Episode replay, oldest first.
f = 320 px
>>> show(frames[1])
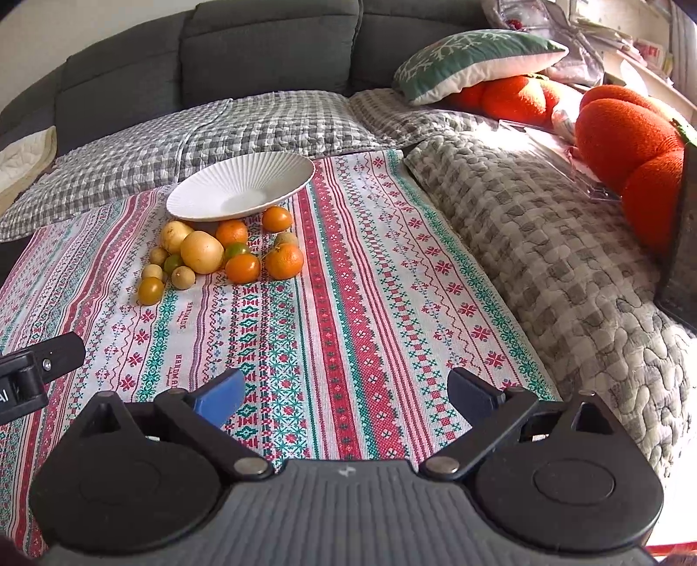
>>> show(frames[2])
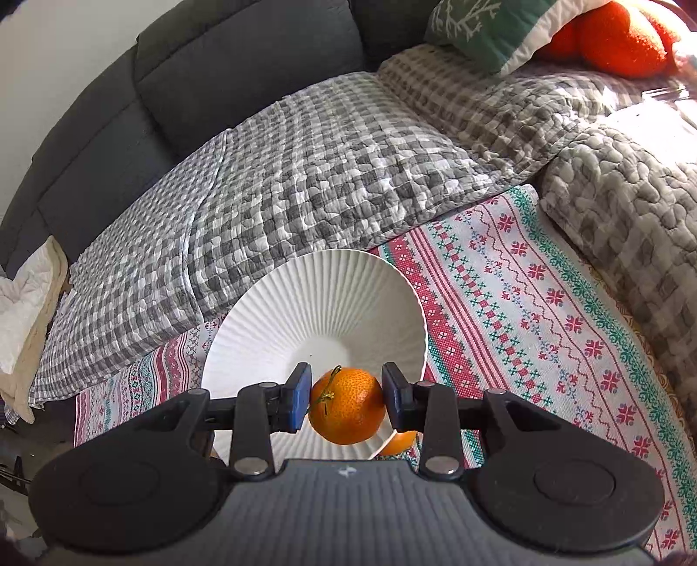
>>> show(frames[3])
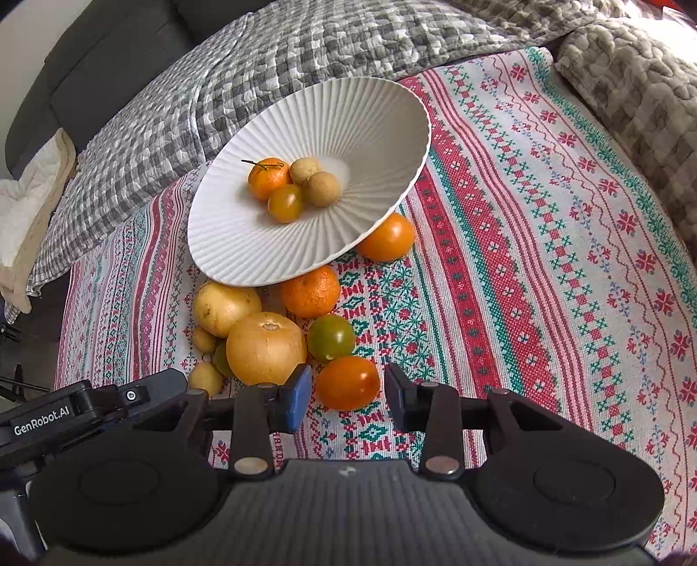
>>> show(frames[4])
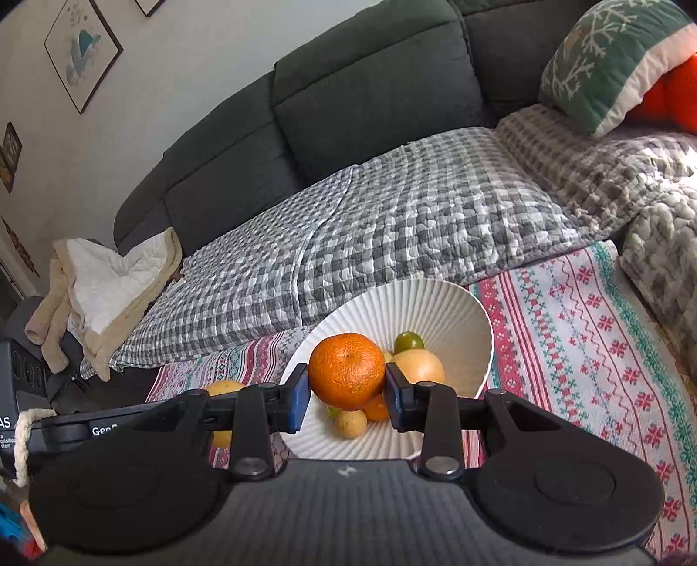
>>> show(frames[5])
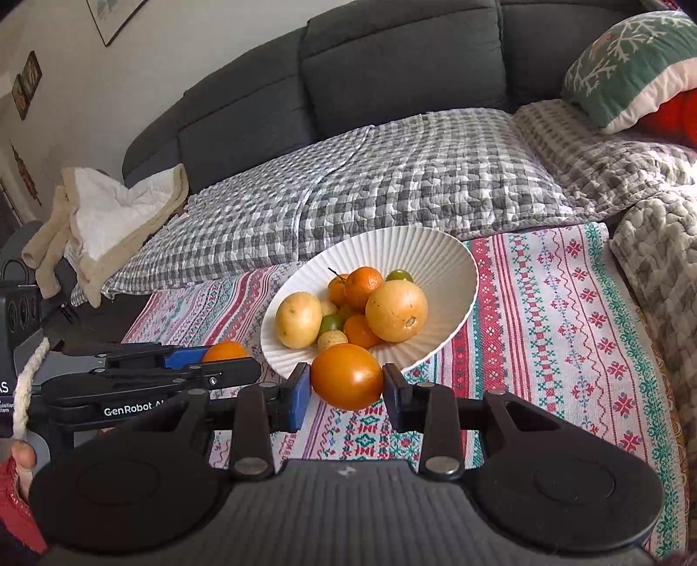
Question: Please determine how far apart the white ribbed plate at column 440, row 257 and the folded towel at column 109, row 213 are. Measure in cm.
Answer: 137.0 centimeters

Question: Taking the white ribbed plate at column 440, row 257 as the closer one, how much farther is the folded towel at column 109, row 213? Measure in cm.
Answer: 77.1 centimeters

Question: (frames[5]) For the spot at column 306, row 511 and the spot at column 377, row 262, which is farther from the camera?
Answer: the spot at column 377, row 262

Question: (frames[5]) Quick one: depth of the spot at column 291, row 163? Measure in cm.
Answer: 75.3 centimeters

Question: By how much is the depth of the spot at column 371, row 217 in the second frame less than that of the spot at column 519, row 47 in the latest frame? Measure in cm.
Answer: 20.5 centimeters

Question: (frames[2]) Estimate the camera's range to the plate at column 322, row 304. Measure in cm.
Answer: 29.6 centimeters

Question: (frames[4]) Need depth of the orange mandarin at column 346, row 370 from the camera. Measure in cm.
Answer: 12.3 centimeters

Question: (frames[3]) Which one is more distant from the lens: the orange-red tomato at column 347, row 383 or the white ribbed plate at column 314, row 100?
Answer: the white ribbed plate

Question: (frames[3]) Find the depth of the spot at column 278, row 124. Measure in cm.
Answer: 27.5 centimeters

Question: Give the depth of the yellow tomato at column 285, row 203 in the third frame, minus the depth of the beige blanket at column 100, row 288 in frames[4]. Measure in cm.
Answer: -84.9 centimeters

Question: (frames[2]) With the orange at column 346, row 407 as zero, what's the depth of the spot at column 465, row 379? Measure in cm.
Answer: 9.6 centimeters

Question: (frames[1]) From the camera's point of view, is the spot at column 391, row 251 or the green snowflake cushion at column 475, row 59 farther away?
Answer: the green snowflake cushion at column 475, row 59

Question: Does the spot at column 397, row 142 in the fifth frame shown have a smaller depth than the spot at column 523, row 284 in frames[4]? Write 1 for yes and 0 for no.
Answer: 0

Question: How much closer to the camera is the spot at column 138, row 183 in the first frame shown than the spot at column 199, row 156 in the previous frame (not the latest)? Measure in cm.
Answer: 50.6 centimeters

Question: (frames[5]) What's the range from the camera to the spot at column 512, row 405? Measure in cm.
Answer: 7.9 centimeters

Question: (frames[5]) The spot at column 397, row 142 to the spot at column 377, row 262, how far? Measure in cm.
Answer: 38.1 centimeters

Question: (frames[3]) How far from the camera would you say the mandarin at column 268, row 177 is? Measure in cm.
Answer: 24.0 centimeters

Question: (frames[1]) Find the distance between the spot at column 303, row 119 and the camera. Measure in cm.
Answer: 55.8 centimeters

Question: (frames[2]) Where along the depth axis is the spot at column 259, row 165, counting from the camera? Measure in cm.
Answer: 45.3 centimeters

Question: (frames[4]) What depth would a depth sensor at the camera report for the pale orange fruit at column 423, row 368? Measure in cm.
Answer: 22.2 centimeters

